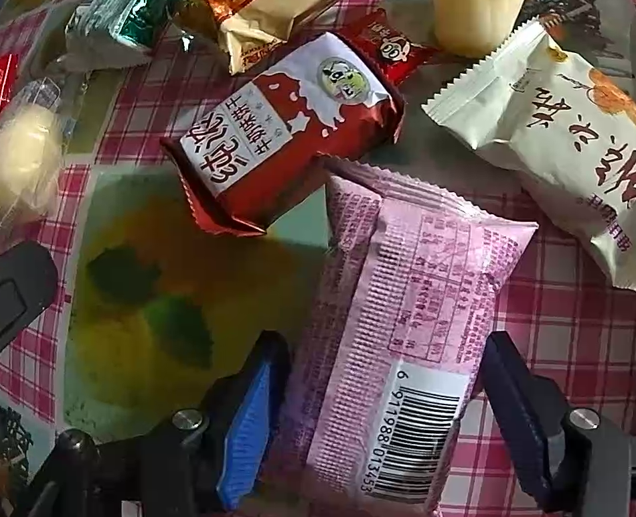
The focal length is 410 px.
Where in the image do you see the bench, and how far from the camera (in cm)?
(583, 330), 11.3 cm

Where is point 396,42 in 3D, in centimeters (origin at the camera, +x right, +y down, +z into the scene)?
(2.6, -7.5, 12.8)

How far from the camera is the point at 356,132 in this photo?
11.7 cm

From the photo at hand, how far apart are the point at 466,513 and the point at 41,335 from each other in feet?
0.63

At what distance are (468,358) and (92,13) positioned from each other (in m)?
0.22

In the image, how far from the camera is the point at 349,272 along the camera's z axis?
9.8 cm

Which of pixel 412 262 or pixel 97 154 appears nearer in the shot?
pixel 412 262

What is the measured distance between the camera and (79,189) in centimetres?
17.0

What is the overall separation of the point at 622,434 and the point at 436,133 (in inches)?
4.42

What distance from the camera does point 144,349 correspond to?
14.7 cm

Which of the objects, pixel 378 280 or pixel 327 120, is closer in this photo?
pixel 378 280

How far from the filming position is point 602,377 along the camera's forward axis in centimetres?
10.8

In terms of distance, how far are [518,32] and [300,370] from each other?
0.14 metres

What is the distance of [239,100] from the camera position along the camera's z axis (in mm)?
128

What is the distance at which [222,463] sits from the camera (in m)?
0.07

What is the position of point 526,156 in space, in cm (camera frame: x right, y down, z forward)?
(6.2, -3.1, 10.9)

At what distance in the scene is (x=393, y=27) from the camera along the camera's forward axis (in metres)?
0.15

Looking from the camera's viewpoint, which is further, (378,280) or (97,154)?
(97,154)

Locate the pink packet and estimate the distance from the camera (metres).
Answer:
(402, 343), 0.092 metres
